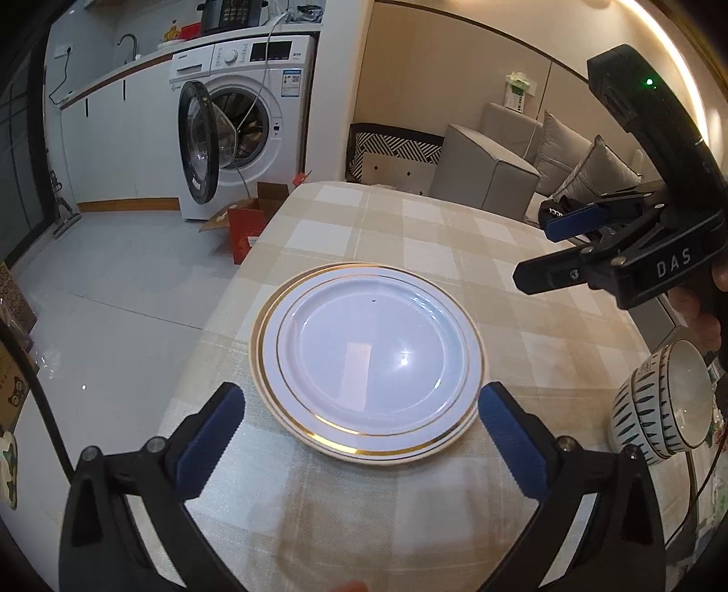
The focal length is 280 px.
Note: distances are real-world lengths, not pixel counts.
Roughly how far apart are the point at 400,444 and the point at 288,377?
0.092 m

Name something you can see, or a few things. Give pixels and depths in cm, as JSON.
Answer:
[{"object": "table", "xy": [409, 237], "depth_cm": 39.5}, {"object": "grey sofa", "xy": [482, 173], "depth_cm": 82.5}, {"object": "plates", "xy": [368, 359], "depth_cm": 22.0}, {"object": "washing machine", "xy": [245, 123], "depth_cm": 85.8}]

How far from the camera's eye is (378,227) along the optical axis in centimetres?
40.1

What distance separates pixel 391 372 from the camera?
213 mm

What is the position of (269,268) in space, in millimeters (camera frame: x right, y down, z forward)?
(-104, -38, 301)

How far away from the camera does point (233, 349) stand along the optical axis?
219 mm

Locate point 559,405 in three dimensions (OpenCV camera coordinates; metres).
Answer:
(0.200, 0.105, 0.218)

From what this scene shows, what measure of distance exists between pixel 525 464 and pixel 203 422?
103mm

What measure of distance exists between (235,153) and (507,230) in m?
0.902

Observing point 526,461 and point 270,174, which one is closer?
point 526,461

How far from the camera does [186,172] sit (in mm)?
884

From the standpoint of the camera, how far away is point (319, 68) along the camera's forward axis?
0.730m

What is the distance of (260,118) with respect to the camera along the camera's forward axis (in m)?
0.828

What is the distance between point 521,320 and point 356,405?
23.3 centimetres

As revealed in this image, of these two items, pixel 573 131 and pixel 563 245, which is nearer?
pixel 563 245

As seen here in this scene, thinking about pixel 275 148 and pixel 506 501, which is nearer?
pixel 506 501

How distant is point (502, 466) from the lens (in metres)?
0.174

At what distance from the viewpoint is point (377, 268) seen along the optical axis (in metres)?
0.281
